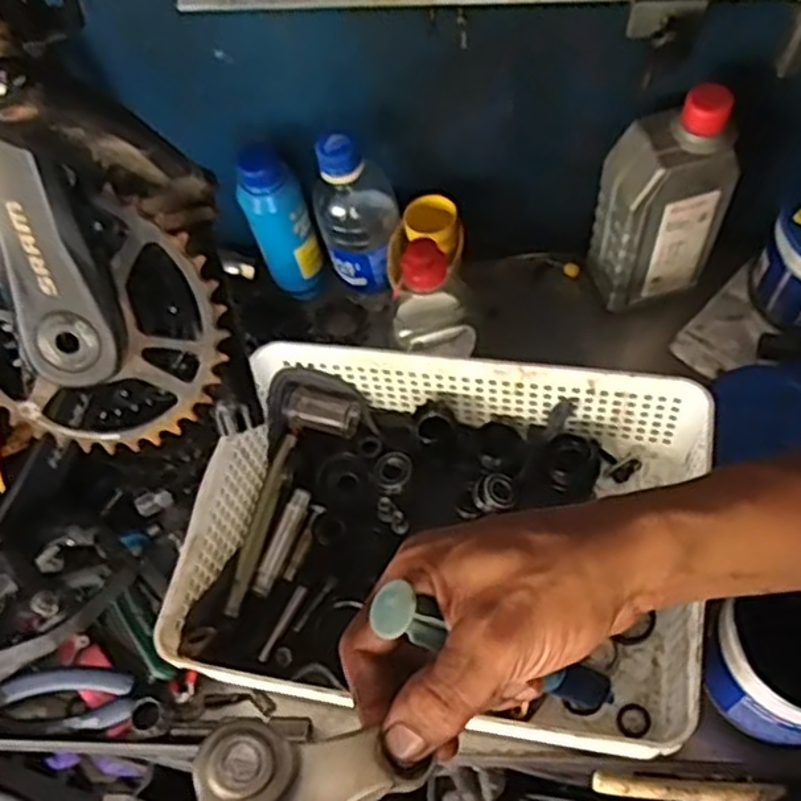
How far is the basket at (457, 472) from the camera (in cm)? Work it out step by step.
Edge pixels: (168, 580), (703, 633)
Actual size ≈ 37.5 cm
Size in pixels = √((703 − 168)² + (633 − 580)²) = 538 px
Focal length ≈ 820 px
Distance = focal length × actual size / size in pixels = 820 × 37.5 / 538 = 57.2 cm
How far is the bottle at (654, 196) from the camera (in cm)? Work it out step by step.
Edge pixels: (698, 83), (662, 296)
Actual size ≈ 16.0 cm
Size in pixels = √((698 − 662)² + (296 − 83)²) = 216 px
Distance = focal length × actual size / size in pixels = 820 × 16.0 / 216 = 60.7 cm
